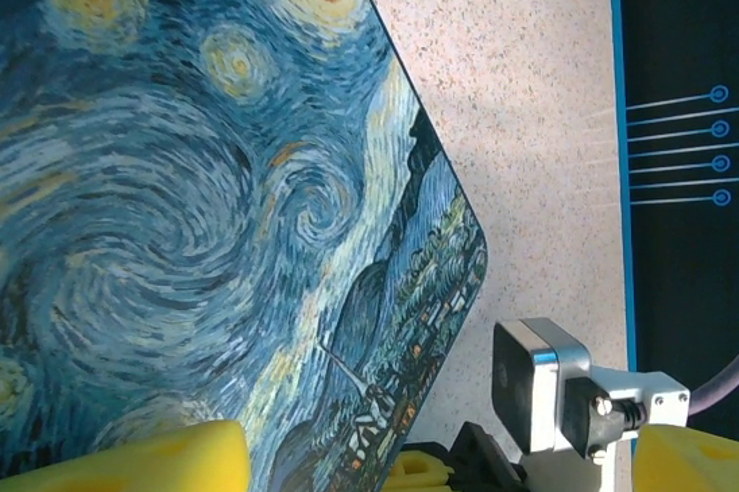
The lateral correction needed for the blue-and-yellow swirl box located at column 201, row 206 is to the left.
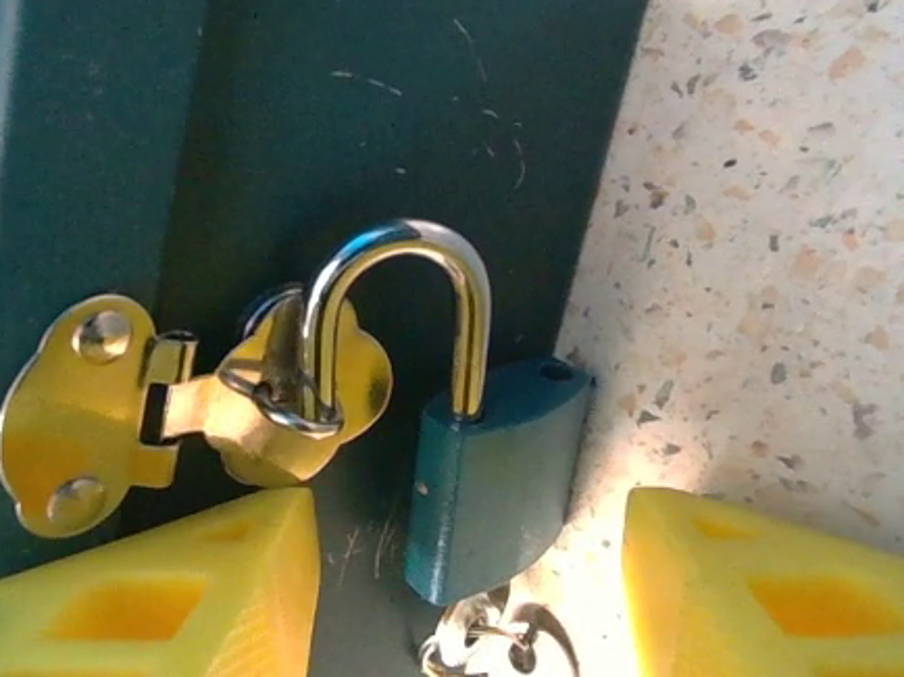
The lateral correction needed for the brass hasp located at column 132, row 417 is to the left.
